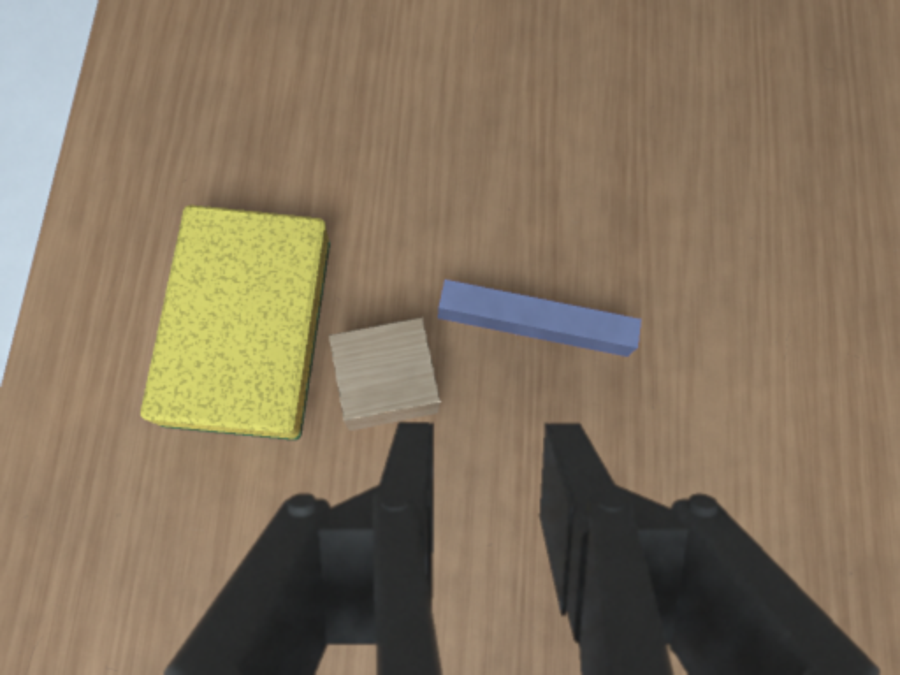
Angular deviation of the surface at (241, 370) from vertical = 90 deg
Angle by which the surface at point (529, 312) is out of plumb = 90 deg
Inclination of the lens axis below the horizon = 74 deg
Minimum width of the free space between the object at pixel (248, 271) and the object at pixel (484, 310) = 2.1in
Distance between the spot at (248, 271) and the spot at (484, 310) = 4.1in
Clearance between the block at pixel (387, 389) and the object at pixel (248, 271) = 0.4in
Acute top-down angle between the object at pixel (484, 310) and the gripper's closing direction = 11 deg
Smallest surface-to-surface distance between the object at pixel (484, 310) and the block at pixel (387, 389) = 0.4in
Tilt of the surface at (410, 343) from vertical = 90 deg
